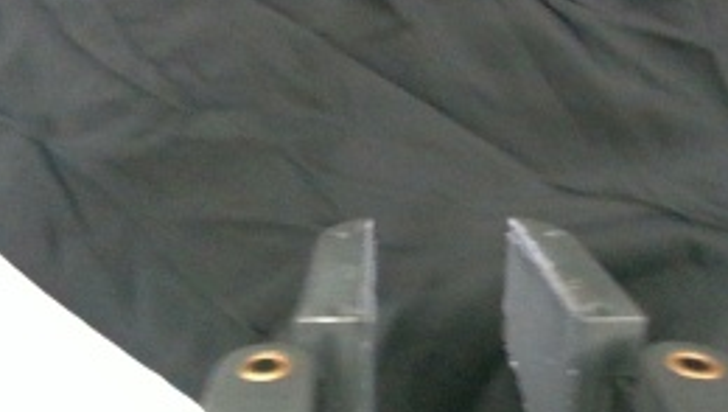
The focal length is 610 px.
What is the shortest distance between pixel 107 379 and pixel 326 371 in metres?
0.083

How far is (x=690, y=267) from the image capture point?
12.8 centimetres

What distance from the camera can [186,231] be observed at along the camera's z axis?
150mm

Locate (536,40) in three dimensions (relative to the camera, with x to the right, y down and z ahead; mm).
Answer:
(49, -47, 172)

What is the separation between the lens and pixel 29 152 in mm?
160

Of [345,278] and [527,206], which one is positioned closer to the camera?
[345,278]

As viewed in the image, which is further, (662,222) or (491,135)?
(491,135)

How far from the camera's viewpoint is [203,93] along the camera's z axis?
0.167 m

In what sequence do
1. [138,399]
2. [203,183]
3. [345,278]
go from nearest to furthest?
[345,278] → [138,399] → [203,183]

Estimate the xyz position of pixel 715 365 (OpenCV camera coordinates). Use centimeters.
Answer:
(3.9, 1.7, 6.4)

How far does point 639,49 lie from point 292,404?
152mm

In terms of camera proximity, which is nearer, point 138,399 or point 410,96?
point 138,399

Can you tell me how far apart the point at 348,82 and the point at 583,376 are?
0.114 meters

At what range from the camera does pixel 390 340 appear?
124 millimetres

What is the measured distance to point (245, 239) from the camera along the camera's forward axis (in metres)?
0.149

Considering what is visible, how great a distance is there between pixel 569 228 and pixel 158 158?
0.104 m

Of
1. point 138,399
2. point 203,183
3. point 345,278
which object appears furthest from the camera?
point 203,183

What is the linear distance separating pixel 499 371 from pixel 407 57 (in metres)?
0.092

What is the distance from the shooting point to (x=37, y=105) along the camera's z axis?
16.6 cm

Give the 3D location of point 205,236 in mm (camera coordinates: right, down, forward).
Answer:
(-38, 8, 149)

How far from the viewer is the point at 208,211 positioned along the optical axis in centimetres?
15.2

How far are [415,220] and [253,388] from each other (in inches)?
3.55

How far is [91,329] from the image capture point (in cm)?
14.0
